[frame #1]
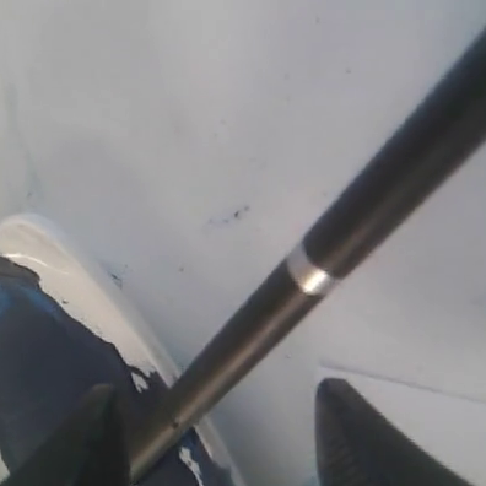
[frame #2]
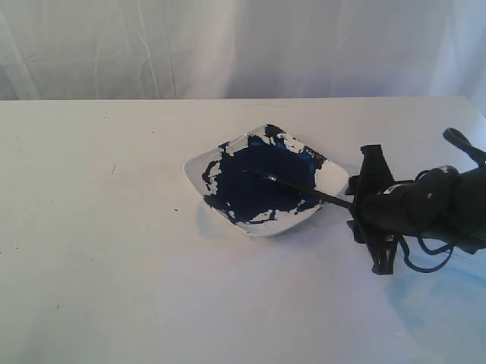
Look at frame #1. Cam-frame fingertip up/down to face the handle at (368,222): Up
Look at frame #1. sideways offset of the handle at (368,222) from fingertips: Right by 2.3 centimetres
